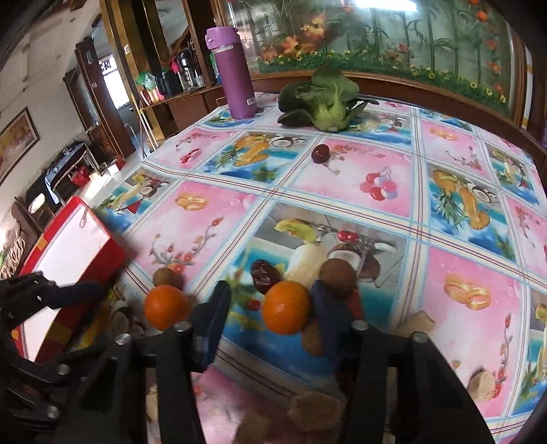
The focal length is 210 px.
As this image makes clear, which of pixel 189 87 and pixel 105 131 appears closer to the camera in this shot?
pixel 189 87

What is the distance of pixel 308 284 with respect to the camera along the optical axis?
0.141 metres

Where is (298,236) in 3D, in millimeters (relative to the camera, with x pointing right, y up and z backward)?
(22, -4, -170)

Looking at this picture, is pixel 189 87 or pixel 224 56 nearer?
pixel 224 56

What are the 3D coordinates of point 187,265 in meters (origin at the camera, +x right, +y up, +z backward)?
(-0.073, -0.030, -0.171)

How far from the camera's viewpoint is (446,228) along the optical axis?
14.2 centimetres

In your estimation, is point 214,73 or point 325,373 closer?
point 325,373

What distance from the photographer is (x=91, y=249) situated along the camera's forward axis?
0.195m

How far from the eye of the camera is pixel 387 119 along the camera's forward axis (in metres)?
0.293

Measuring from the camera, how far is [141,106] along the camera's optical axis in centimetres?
144.3

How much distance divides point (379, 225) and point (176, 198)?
22.7cm

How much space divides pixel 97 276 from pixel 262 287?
0.163 metres

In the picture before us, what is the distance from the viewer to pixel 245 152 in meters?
0.284

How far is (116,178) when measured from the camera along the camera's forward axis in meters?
2.327

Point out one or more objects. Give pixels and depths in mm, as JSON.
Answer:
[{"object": "table", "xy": [393, 178], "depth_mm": 197}, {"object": "wrinkled date", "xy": [263, 275], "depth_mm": 136}, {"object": "leafy green cabbage", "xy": [325, 99], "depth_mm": 248}, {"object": "smooth purple flask", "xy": [238, 73], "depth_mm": 331}, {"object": "round orange", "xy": [287, 307], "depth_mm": 104}]

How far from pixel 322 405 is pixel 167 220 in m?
0.224

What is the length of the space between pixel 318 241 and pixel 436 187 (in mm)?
156

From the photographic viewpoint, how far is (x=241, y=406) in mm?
92
